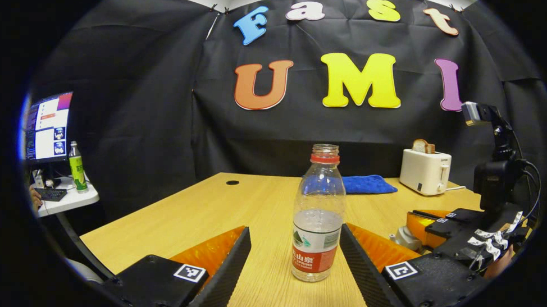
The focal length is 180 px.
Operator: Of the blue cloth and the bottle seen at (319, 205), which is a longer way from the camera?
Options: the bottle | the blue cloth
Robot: the blue cloth
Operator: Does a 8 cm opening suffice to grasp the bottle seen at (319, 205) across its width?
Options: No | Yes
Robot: Yes
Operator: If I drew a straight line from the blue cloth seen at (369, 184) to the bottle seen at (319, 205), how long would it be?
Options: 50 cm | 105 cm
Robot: 50 cm
